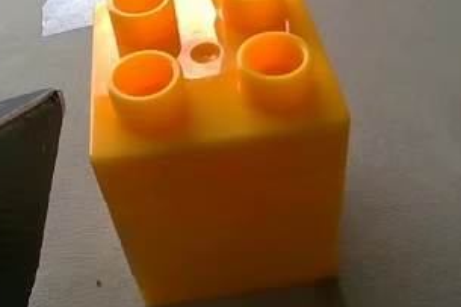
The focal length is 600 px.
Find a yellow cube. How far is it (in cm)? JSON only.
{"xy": [219, 114], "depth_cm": 7.7}
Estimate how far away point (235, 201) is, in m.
0.08
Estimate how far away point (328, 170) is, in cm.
8.1
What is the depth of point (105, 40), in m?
0.09
